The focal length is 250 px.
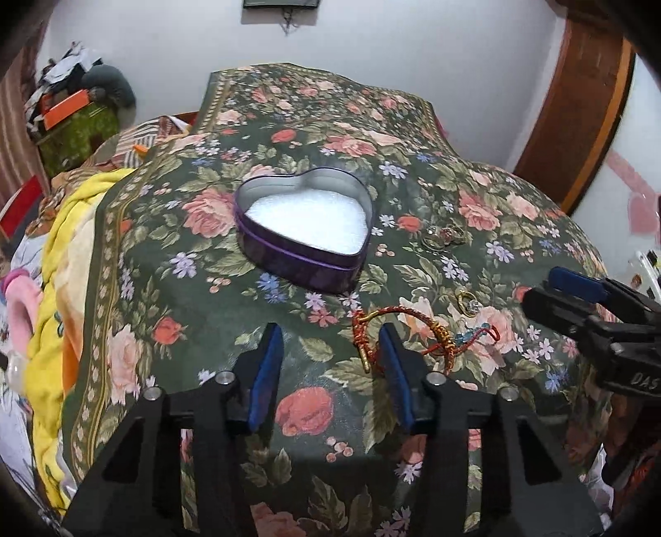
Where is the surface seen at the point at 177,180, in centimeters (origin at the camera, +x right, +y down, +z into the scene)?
(-15.1, -8.5, 20.7)

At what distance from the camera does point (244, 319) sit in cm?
13.2

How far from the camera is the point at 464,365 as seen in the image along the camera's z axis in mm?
136

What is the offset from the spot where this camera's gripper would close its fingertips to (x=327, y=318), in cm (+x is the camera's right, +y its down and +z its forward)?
(-0.2, -0.4, 1.7)

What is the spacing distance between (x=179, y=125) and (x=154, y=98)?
2.506 ft

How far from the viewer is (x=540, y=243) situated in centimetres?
19.1

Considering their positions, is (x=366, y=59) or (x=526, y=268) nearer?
(x=526, y=268)

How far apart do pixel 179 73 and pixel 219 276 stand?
1.588m

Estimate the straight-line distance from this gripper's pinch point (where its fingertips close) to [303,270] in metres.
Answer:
0.042

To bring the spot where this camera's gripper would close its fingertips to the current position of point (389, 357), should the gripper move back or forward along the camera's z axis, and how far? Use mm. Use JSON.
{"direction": "back", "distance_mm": 36}

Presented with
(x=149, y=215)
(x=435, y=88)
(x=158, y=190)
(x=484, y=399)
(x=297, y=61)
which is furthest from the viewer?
(x=435, y=88)

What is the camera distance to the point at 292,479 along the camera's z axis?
8.4cm

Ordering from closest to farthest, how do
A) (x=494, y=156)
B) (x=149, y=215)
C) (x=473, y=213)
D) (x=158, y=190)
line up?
(x=149, y=215)
(x=158, y=190)
(x=473, y=213)
(x=494, y=156)

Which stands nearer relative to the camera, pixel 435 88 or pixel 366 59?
pixel 366 59

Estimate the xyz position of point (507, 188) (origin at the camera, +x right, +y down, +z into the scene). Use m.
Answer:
(0.226, -0.100, 0.257)

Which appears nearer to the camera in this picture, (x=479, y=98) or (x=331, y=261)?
(x=331, y=261)

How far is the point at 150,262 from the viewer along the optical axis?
5.72 inches

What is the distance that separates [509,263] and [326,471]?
21.7 cm

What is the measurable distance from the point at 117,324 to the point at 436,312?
0.231 meters

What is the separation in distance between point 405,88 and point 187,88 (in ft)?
4.422

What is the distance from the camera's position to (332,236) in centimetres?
15.8

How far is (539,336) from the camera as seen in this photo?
142 millimetres

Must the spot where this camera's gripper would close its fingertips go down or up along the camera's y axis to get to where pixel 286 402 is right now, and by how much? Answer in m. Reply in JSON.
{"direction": "down", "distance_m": 0.029}

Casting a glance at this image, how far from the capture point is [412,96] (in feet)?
2.412

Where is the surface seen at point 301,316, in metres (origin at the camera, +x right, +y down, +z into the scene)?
(-0.017, 0.029, 0.144)

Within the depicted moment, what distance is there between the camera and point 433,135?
697 millimetres

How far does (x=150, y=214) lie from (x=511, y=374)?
299 mm
